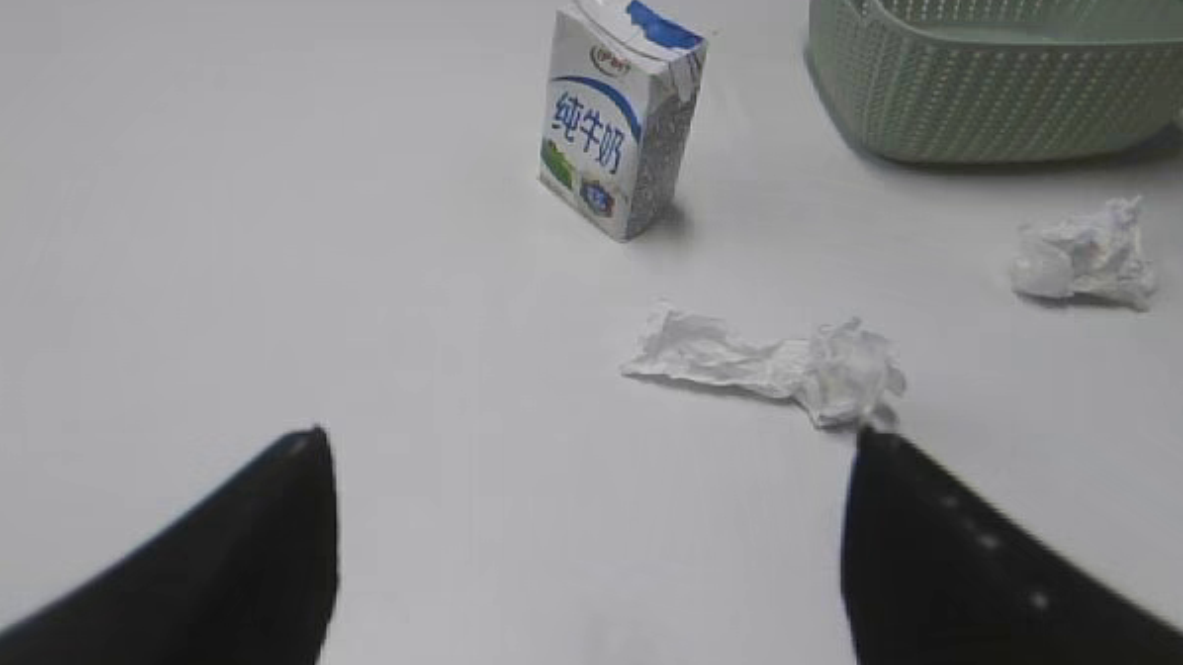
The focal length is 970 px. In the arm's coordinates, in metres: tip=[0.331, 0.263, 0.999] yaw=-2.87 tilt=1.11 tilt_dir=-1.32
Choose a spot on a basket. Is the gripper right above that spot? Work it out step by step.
Basket: pixel (1013, 94)
Spot straight below the gripper: below the picture
Error right in the picture ≈ 0.215 m
Error up in the picture ≈ 0.314 m
Picture right, in the arm's axes = (cos(yaw), sin(yaw)) = (cos(-2.87), sin(-2.87)) = (-0.963, -0.268)
Picture up, in the arm's axes = (-sin(yaw), cos(yaw)) = (0.268, -0.963)
Move = error right × picture right + error up × picture up = 0.215 × (-0.963, -0.268) + 0.314 × (0.268, -0.963) = (-0.123, -0.360) m
Goal = tip + move = (0.331, 0.263) + (-0.123, -0.360) = (0.208, -0.097) m
Distance to move = √((-0.123)² + (-0.360)²) = 0.380 m
Lined up (within 0.02 m)? 0.380 ≥ 0.02, so no
